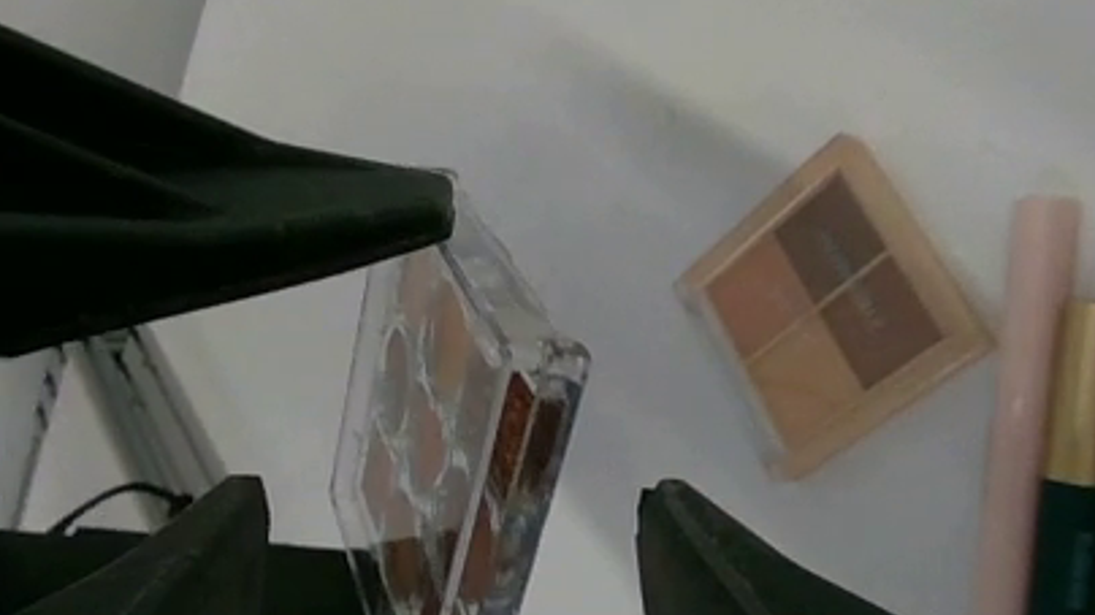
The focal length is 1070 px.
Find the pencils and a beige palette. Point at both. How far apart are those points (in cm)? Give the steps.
Pencils: pixel (1063, 467), depth ≈ 22.7 cm
Beige palette: pixel (833, 304), depth ≈ 27.8 cm
Gap across the image ≈ 4.9 cm
Depth gap = 27.8 - 22.7 = 5.1 cm
Straight-line distance = sqrt(gap across the image^2 + depth gap^2) = sqrt(4.9^2 + 5.1^2) = 7.1 cm
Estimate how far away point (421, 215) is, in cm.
15.0
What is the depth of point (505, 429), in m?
0.143
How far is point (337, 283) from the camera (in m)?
0.482
